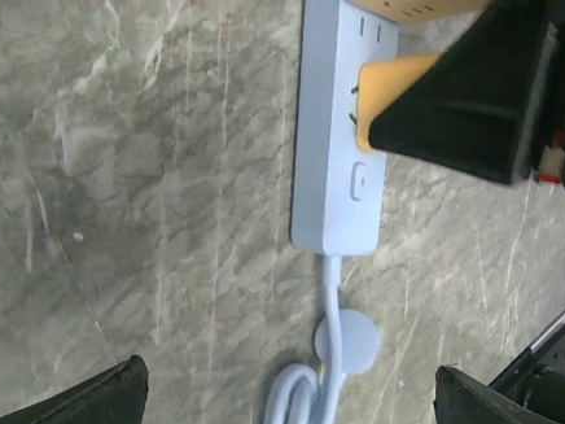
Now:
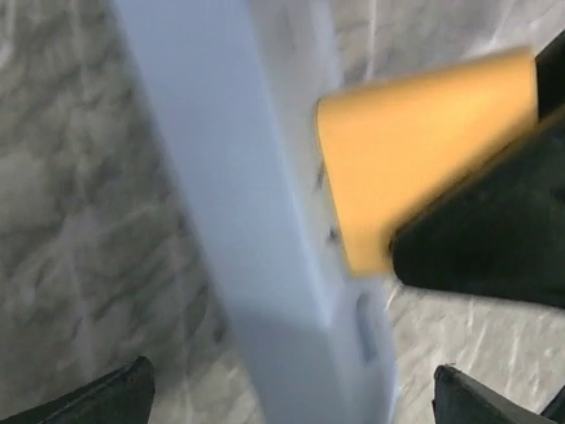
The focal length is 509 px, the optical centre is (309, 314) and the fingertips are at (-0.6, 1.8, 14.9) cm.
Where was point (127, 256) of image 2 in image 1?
[192, 204]
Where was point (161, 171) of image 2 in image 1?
[217, 159]
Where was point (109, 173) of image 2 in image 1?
[190, 153]
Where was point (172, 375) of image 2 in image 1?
[206, 289]
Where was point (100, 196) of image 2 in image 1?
[183, 165]
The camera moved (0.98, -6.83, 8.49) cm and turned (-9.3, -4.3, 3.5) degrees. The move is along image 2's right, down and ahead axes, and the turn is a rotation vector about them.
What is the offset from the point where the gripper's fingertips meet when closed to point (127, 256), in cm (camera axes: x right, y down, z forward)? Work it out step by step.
In image 1: (192, 204)
Lens distortion: small
Corrected for the turn = (192, 204) rotated by (9.3, 4.3, -3.5) degrees = (218, 123)
Parallax in y = 123 - 256 = -133 px
Pixels from centre = 123 - 314 = -191 px
Depth = (focal length · move down - pixels from centre · move ahead) / parallax = (509 · (-6.83) - (-191) · 8.49) / (-133) = (-3476.47 - (-1621.59)) / (-133) = -1854.88 / (-133) = 13.9 cm
Right of the camera = (x - centre x) · depth / focal length = (127 - 309) · 13.9 / 509 = -5.0 cm
Down from the camera = (y - centre y) · depth / focal length = (256 - 314) · 13.9 / 509 = -1.6 cm
From the fingertips = (right, down, depth) - fingertips = (-5.0, -1.6, 13.9) - (-0.6, 1.8, 14.9) = (-4.4, -3.4, -1.0) cm
If I closed now, would that point be between the fingertips? no
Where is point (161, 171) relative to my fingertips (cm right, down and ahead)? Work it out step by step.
In image 1: (217, 159)
Lens distortion: small
Corrected for the turn = (217, 159) rotated by (9.3, 4.3, -3.5) degrees = (239, 71)
Parallax in y = 71 - 171 = -100 px
Pixels from centre = 71 - 314 = -243 px
Depth = (focal length · move down - pixels from centre · move ahead) / parallax = (509 · (-6.83) - (-243) · 8.49) / (-100) = (-3476.47 - (-2063.07)) / (-100) = -1413.4 / (-100) = 14.1 cm
Right of the camera = (x - centre x) · depth / focal length = (161 - 309) · 14.1 / 509 = -4.1 cm
Down from the camera = (y - centre y) · depth / focal length = (171 - 314) · 14.1 / 509 = -4.0 cm
From the fingertips = (right, down, depth) - fingertips = (-4.1, -4.0, 14.1) - (-0.6, 1.8, 14.9) = (-3.5, -5.8, -0.8) cm
If I closed now, would that point be between the fingertips? no
